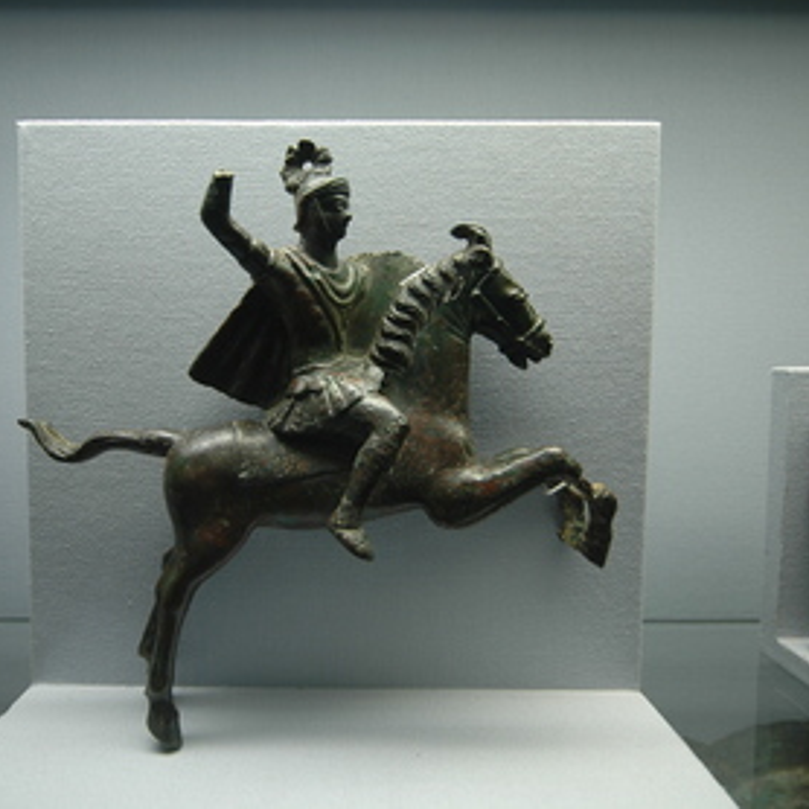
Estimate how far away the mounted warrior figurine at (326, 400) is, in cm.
22.8
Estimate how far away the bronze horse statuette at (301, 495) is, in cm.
22.8
